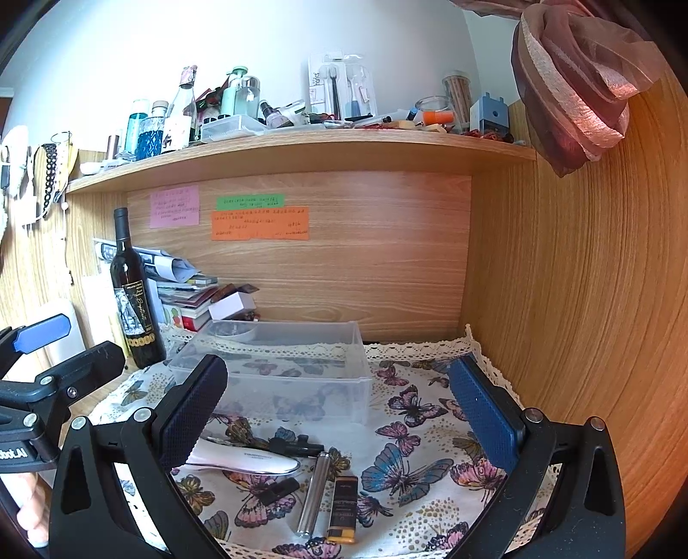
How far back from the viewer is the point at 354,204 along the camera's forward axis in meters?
0.474

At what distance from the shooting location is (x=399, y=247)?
49.0 cm

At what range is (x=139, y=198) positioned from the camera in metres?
0.478

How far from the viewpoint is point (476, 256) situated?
43.9cm

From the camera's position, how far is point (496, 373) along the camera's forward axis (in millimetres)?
326

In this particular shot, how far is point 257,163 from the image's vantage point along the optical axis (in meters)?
0.346

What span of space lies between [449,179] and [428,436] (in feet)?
1.419

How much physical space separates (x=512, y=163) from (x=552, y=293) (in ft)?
0.586

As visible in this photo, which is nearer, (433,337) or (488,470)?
(488,470)

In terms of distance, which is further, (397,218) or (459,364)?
(397,218)

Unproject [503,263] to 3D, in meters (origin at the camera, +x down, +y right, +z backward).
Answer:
(-0.032, 0.248, -0.341)

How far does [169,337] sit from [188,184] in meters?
0.317

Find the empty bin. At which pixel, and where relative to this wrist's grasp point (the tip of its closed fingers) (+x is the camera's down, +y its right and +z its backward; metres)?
[275,366], offset (0.101, -0.107, -0.299)

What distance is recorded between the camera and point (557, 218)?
211 mm

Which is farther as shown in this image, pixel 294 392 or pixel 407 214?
pixel 407 214

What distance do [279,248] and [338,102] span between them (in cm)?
29.7

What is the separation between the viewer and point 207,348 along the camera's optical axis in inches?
16.28

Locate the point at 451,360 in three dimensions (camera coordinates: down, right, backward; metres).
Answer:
(0.131, 0.198, -0.419)
